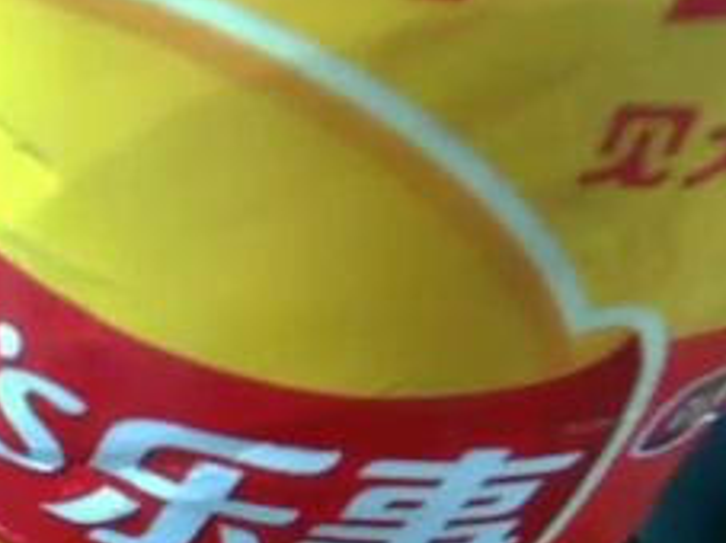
Work out how far the spot at (x=503, y=282) is from the camera's viewpoint.
Answer:
Its depth is about 5.1 centimetres.
How far is the spot at (x=113, y=365) from where the picture was taken?
Answer:
Looks like 5.2 centimetres.
distance camera the spot at (x=721, y=458)
Answer:
Maybe 40.8 centimetres.
Estimate the camera's range to the spot at (x=394, y=346).
Answer:
That's 5.2 centimetres.
What's the spatial distance between the spot at (x=97, y=107) and the spot at (x=113, y=365)?
Answer:
It comes to 1.4 centimetres.
